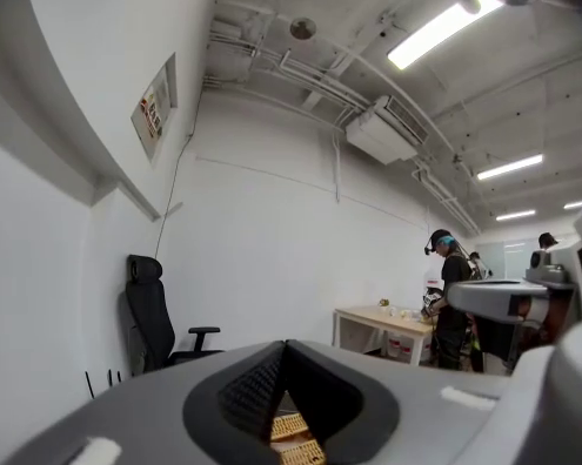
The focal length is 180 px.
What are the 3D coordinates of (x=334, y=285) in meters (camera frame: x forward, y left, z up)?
(1.834, -0.477, -0.572)

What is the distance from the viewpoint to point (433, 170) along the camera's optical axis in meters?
2.615

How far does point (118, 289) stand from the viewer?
638 millimetres

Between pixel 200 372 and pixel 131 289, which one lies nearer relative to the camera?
pixel 200 372

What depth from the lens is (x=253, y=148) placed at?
1.742 metres

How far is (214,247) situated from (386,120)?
2.279 meters

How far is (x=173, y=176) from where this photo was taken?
129.3 centimetres

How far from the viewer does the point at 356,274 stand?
2.009 meters

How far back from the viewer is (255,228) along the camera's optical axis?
159.1cm

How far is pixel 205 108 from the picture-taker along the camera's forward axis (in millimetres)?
1567

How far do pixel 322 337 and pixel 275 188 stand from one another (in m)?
1.627

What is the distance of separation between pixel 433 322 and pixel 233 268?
1687mm

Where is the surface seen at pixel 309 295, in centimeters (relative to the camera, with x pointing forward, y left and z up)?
(168.3, -19.4, -62.3)

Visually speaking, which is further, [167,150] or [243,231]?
[243,231]

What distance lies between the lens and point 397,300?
2.284 m

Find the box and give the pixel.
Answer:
[298, 457]

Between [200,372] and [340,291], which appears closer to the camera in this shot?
[200,372]

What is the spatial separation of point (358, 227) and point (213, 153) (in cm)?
182.2
